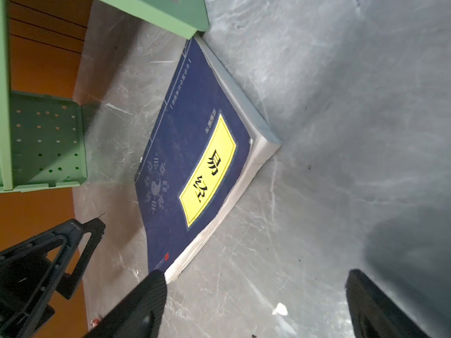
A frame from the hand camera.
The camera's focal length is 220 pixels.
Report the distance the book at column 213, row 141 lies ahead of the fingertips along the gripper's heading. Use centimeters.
9.0 centimeters

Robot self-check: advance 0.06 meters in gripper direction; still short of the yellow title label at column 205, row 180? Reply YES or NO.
YES

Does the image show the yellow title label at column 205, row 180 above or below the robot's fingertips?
above

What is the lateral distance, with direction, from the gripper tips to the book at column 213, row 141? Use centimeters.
left: 2.9 centimeters

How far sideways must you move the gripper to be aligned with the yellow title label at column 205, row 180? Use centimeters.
left: 3.7 centimeters

